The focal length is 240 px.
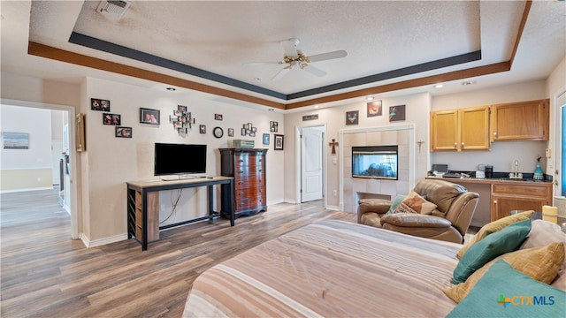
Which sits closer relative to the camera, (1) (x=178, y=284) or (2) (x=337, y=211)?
(1) (x=178, y=284)

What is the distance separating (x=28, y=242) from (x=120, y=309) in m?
2.84

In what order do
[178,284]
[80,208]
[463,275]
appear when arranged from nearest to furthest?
[463,275] < [178,284] < [80,208]

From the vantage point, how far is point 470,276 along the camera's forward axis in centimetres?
119

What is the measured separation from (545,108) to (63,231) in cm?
781

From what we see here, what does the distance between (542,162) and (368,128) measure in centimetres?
269

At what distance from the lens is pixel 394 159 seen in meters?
4.84

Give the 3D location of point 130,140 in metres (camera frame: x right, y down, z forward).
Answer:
(-2.40, -0.29, 3.82)

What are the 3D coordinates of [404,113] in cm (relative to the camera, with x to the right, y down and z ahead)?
(234, -88, 467)

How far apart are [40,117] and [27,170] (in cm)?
190

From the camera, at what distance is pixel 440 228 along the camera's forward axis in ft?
8.28

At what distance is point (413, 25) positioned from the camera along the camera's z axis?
269 cm

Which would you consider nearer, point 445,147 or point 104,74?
point 104,74

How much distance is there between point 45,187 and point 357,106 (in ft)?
35.7

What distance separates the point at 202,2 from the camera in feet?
7.49

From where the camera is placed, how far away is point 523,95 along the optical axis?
3.84 metres

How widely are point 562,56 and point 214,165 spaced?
210 inches

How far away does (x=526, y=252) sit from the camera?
1.06 m

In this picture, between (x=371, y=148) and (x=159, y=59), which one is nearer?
(x=159, y=59)

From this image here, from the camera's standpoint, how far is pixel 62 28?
2426mm

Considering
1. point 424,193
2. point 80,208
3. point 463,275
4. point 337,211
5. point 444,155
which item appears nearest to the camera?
point 463,275

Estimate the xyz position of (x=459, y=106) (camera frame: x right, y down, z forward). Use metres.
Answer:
(3.19, -0.95, 4.39)

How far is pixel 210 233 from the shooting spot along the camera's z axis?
13.1ft
